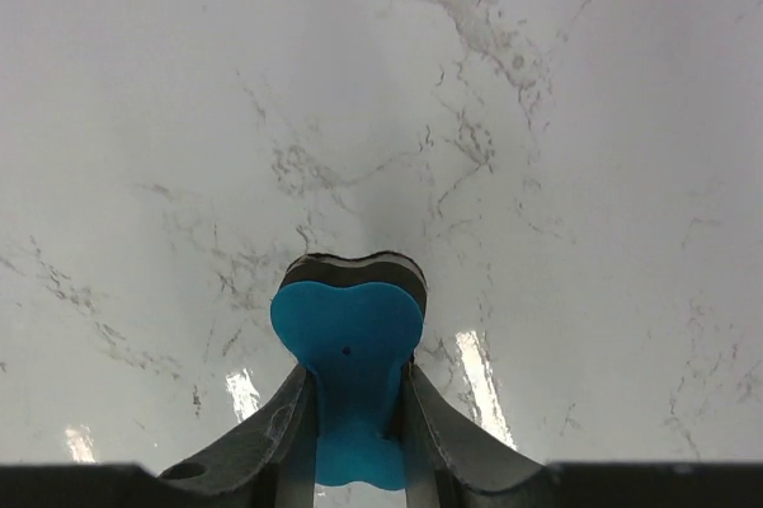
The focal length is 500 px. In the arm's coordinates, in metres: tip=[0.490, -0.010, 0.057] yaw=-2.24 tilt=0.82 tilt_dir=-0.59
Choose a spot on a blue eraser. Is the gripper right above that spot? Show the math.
Blue eraser: at (347, 337)
Where the gripper would land: (359, 375)
Offset right in the picture ≈ 0.000 m
Offset up in the picture ≈ 0.015 m
Picture right, in the arm's axes = (cos(yaw), sin(yaw)) = (cos(-2.24), sin(-2.24)) = (-0.620, -0.784)
Picture up, in the arm's axes = (-sin(yaw), cos(yaw)) = (0.784, -0.620)
Move = offset right × picture right + offset up × picture up = 0.000 × (-0.620, -0.784) + 0.015 × (0.784, -0.620) = (0.012, -0.009) m
Goal = tip + move = (0.490, -0.010) + (0.012, -0.009) = (0.502, -0.019) m
Length of the move = √(0.012² + (-0.009)²) = 0.015 m
Lined up (within 0.02 m)? 0.015 < 0.02, so yes
